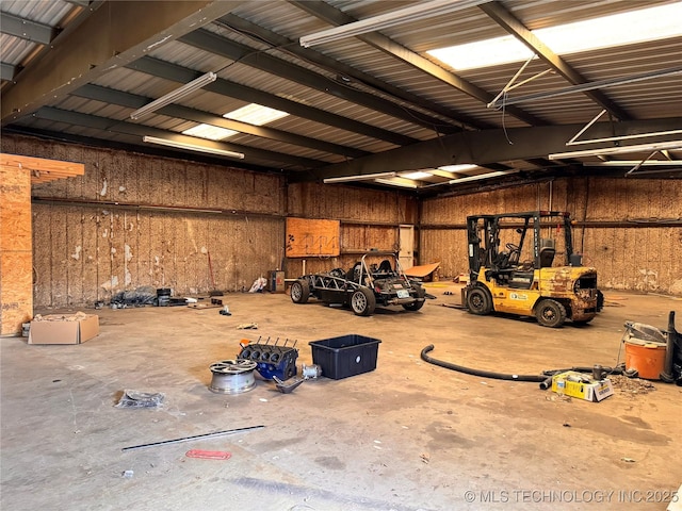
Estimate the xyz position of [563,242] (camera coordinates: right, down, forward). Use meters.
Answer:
(7.41, -0.44, 14.12)

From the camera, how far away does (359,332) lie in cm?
673

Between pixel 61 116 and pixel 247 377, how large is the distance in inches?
265

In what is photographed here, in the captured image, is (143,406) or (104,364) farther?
(104,364)

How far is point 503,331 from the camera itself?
23.2 ft

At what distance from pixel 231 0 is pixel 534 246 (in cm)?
646

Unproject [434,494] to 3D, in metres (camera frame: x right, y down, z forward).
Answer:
(0.52, 1.33, 2.35)

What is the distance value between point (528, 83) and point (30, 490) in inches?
272

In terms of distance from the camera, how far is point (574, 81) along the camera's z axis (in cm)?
557

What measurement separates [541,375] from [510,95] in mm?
4358

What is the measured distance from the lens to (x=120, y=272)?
9.80m

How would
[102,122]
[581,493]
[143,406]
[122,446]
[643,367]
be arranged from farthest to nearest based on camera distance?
[102,122]
[643,367]
[143,406]
[122,446]
[581,493]

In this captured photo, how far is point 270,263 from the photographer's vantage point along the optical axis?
41.9 feet

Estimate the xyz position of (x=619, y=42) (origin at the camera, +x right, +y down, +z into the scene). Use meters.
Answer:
(3.09, -2.37, 4.70)

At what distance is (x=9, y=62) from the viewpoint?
582 cm

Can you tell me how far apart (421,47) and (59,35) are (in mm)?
4272

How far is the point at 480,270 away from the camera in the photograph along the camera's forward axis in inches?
348

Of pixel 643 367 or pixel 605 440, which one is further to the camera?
pixel 643 367

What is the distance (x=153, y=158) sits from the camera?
33.9 ft

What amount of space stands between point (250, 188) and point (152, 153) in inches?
114

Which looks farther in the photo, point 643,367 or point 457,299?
point 457,299

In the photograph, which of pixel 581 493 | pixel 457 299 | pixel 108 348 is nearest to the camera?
pixel 581 493

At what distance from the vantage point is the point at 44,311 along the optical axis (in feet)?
27.4
